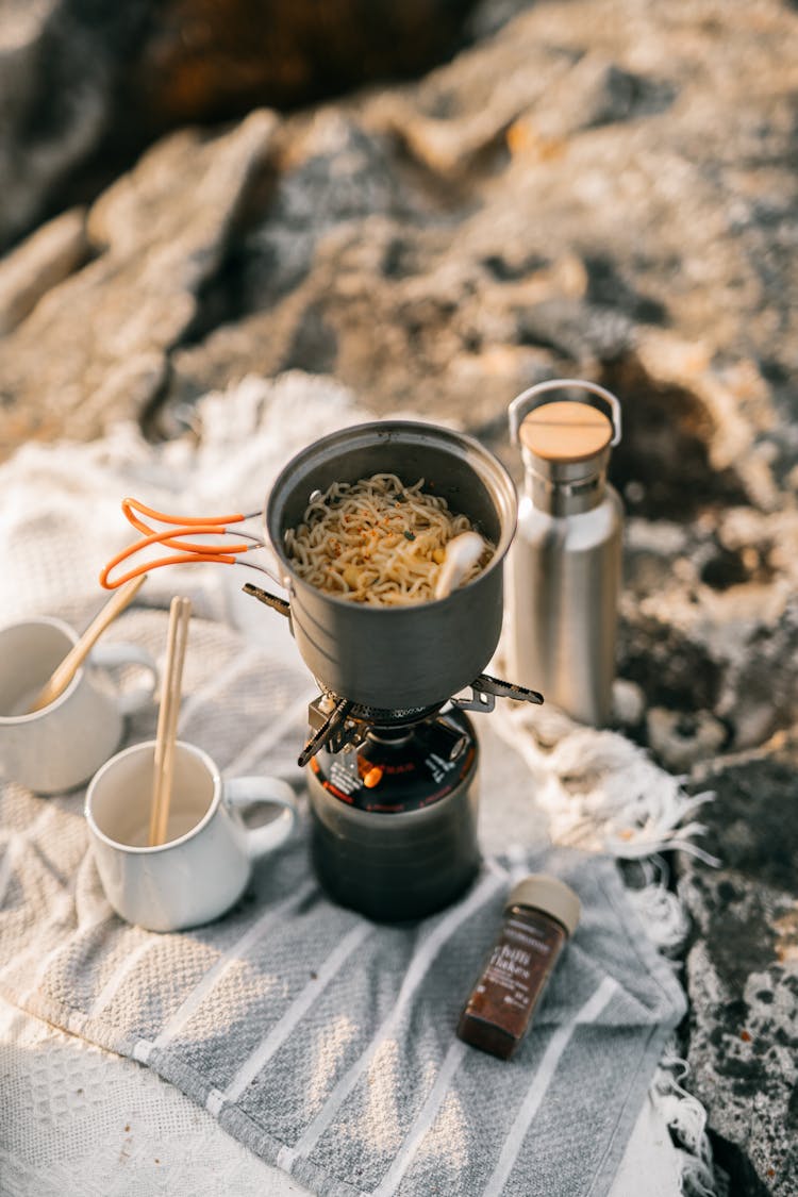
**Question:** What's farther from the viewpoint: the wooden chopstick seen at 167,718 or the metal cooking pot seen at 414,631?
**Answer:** the wooden chopstick

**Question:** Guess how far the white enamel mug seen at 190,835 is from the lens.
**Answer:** 88 centimeters

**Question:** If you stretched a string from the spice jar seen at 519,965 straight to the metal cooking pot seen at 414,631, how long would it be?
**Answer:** 24 centimeters

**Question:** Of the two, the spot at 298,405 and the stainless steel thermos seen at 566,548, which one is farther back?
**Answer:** the spot at 298,405

